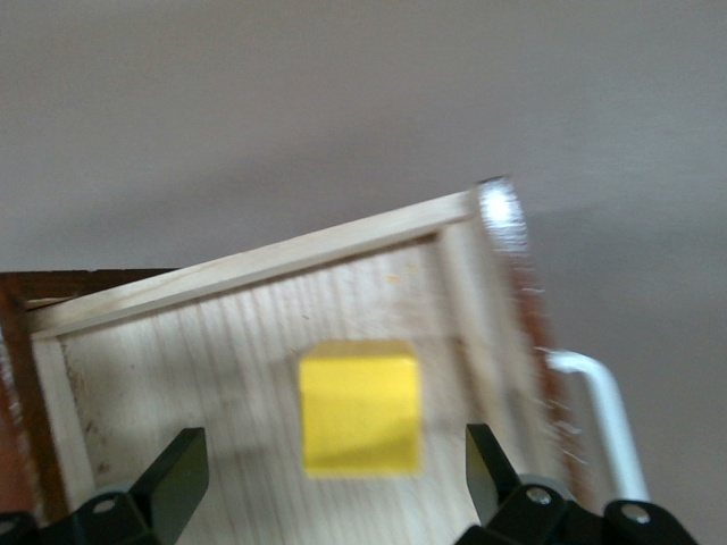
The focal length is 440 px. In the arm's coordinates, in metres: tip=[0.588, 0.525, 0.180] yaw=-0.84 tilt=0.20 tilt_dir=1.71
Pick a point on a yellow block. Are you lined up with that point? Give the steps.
Yellow block: at (359, 385)
Spot straight below the gripper: (352, 409)
Offset right in the image ≈ 0.003 m
Offset up in the image ≈ 0.011 m
Image right, in the arm's axes = (cos(yaw), sin(yaw)) = (cos(-0.84), sin(-0.84)) = (0.667, -0.745)
Image up, in the arm's axes = (-sin(yaw), cos(yaw)) = (0.745, 0.667)
Move = offset right · image right + offset up · image up = 0.003 · (0.667, -0.745) + 0.011 · (0.745, 0.667) = (0.010, 0.005) m
New position = tip + move = (0.588, 0.525) + (0.010, 0.005) = (0.598, 0.530) m
Length of the move = √(0.010² + 0.005²) = 0.011 m
Lined up (within 0.02 m)? 0.011 < 0.02, so yes
